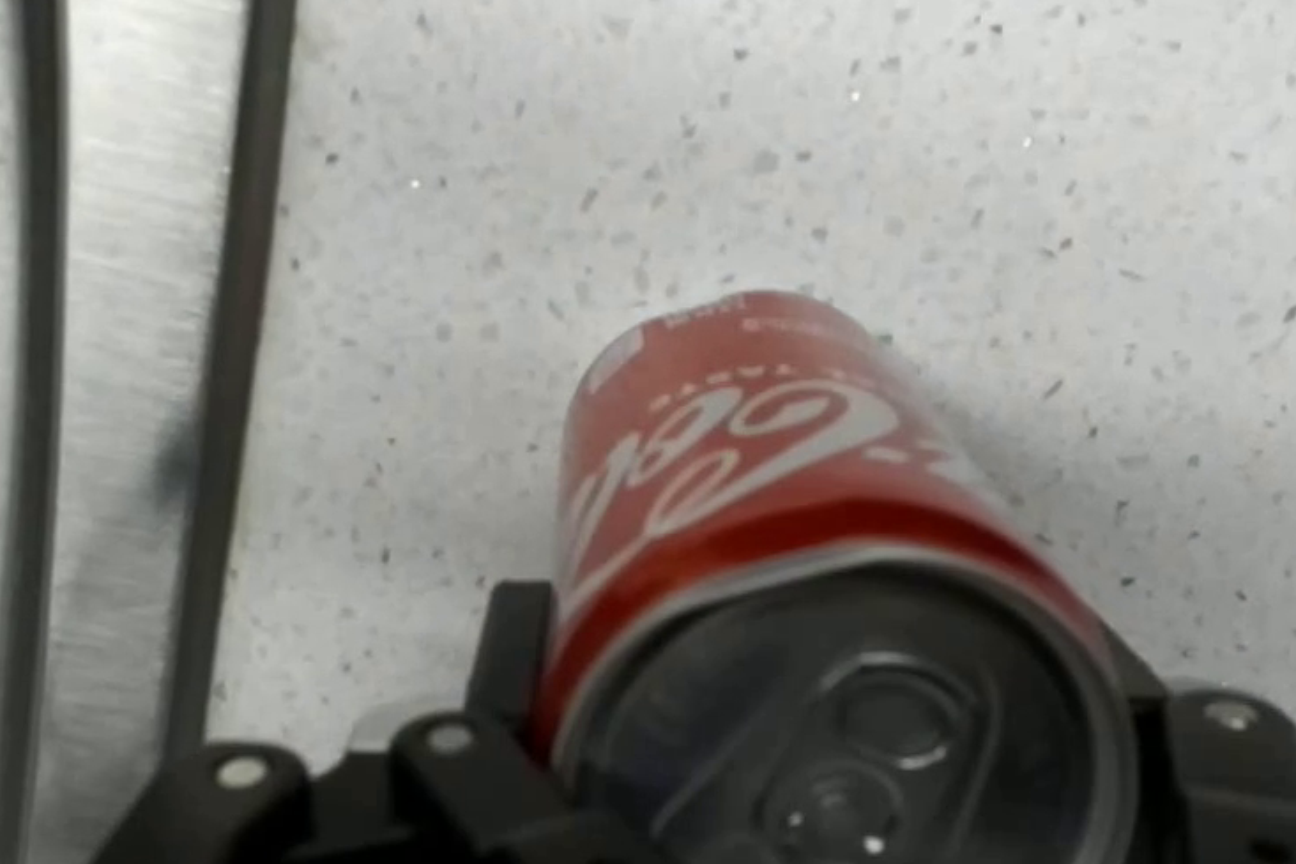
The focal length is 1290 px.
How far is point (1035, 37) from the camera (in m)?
0.198
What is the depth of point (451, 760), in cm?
11.8
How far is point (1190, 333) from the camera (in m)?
0.214
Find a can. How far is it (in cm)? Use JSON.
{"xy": [831, 702], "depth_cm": 13.0}
